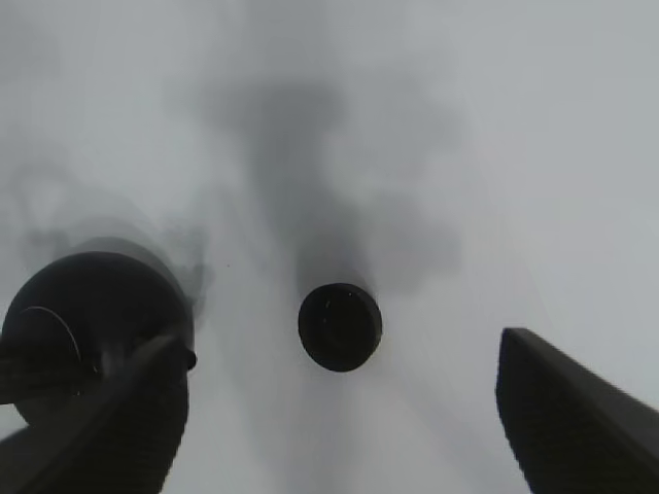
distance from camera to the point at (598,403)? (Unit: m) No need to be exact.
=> 0.08 m
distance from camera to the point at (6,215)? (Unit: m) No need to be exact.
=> 0.49 m
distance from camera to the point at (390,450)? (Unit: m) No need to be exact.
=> 0.33 m
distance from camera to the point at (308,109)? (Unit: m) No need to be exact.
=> 0.36 m
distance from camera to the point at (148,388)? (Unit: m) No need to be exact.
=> 0.10 m
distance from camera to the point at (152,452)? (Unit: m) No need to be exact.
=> 0.10 m
